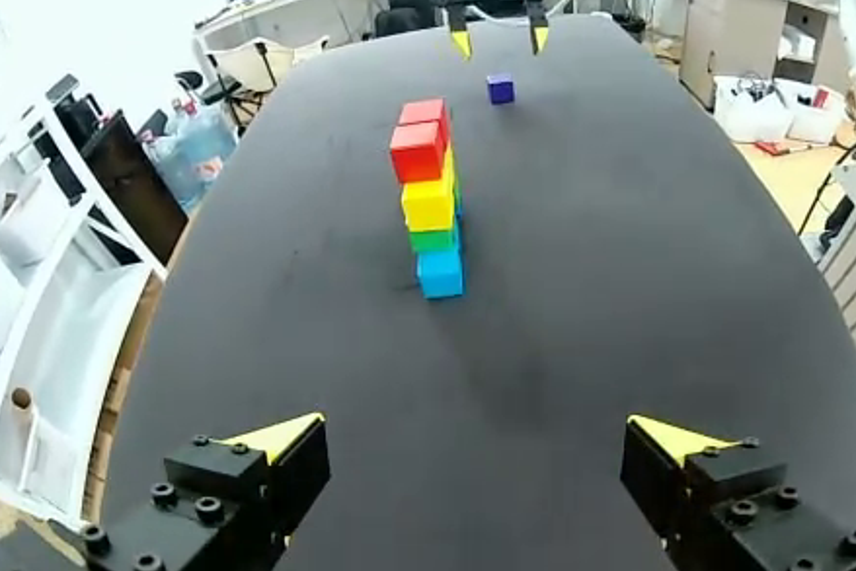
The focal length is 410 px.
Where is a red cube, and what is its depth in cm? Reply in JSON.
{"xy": [418, 145], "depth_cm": 25.1}
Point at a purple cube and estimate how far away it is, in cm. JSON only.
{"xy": [500, 82], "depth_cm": 48.1}
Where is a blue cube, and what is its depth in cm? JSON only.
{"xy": [439, 267], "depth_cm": 30.2}
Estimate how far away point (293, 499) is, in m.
0.09
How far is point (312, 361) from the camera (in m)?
0.30
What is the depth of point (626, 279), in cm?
31.3
